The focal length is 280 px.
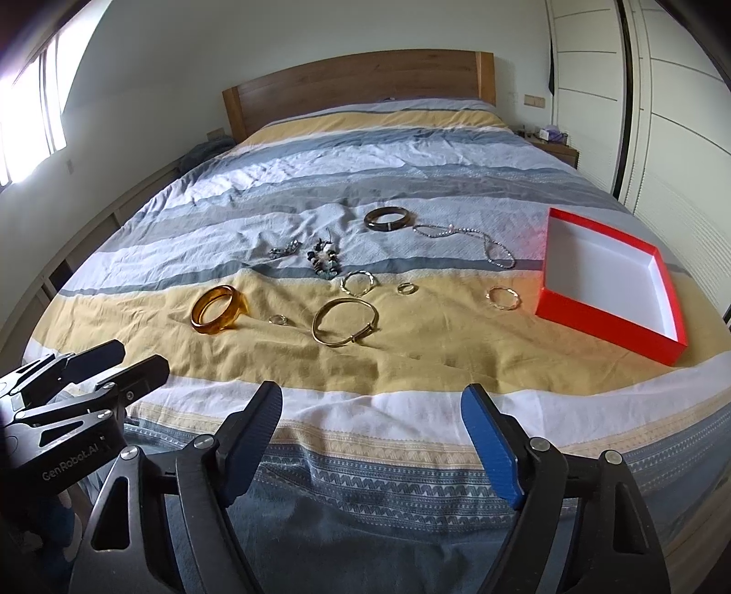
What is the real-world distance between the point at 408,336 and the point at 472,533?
0.600ft

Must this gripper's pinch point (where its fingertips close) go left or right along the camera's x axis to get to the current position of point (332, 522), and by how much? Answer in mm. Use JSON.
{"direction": "left", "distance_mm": 27}

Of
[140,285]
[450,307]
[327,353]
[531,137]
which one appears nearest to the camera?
[327,353]

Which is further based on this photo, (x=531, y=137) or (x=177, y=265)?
(x=531, y=137)

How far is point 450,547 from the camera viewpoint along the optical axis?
13.2cm

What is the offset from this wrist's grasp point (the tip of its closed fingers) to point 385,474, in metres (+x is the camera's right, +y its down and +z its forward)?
(0.008, 0.073, 0.037)

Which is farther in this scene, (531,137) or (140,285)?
(531,137)

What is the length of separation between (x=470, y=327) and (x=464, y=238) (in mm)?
161

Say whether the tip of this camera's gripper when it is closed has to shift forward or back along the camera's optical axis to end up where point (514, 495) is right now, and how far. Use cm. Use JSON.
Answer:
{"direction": "back", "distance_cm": 7.2}

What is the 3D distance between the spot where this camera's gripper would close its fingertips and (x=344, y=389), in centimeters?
11.4

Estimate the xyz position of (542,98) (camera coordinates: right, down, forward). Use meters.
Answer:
(1.217, -1.508, 1.287)

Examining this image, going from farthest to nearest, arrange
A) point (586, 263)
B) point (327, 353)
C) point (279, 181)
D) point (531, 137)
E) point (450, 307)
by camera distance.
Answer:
point (531, 137) > point (279, 181) > point (586, 263) > point (450, 307) > point (327, 353)

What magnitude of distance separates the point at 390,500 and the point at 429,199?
17.91 inches

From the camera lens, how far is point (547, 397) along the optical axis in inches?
7.61

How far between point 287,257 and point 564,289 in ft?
1.242

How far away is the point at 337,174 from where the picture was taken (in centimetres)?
66.4

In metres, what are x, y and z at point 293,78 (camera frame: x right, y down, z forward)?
(-0.518, -1.539, 1.336)

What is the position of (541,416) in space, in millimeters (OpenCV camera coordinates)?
(135, 84, 184)

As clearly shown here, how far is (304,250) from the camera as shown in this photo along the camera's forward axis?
16.06 inches

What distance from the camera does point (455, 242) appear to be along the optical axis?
36.3 cm

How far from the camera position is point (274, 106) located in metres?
1.469

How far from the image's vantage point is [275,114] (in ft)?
4.960

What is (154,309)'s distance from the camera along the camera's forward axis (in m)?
0.355

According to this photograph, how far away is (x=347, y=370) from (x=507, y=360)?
14.5 cm

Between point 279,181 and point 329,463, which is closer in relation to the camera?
point 329,463

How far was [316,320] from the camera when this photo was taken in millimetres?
299

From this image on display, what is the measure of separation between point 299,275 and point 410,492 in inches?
11.44
